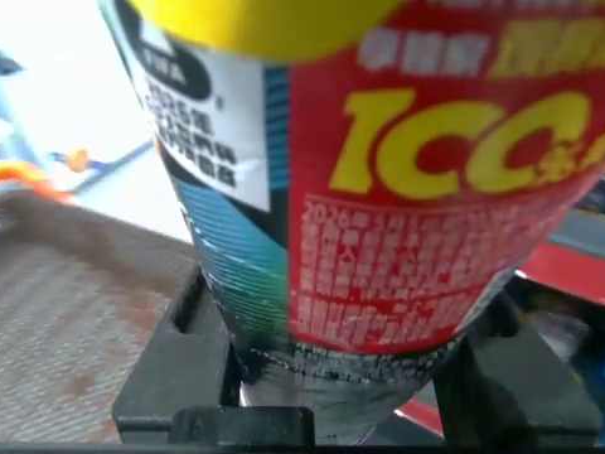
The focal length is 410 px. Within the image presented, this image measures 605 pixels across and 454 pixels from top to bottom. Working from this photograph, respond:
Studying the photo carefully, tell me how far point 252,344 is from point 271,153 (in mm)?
42

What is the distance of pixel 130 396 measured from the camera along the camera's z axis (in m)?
0.072

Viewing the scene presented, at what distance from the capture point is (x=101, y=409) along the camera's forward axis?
0.443 m

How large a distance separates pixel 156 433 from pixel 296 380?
25 mm

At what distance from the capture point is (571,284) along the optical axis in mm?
450

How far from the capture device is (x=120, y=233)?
1.835 ft

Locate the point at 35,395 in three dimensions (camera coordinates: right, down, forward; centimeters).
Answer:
(-29.6, 18.7, 45.2)

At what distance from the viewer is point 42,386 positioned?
0.459 m

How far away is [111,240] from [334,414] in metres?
0.556

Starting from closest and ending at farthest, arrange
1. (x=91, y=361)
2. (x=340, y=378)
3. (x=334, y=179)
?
(x=334, y=179), (x=340, y=378), (x=91, y=361)

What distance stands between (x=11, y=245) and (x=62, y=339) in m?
0.184

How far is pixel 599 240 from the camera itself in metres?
0.450

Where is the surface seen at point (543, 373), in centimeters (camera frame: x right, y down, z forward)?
(4.5, 2.7, 7.7)

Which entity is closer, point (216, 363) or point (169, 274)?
point (216, 363)

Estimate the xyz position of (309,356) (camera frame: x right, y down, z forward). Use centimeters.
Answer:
(0.1, 2.2, 6.9)

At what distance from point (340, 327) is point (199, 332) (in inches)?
1.41

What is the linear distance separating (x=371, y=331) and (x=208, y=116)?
0.039 meters

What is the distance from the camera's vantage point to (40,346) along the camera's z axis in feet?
1.613

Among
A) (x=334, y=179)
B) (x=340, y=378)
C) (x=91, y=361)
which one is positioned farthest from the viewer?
(x=91, y=361)

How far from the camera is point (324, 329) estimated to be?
0.207 feet

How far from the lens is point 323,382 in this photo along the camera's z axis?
0.075 m

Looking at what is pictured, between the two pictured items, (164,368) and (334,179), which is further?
(164,368)

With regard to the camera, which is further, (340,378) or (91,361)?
(91,361)
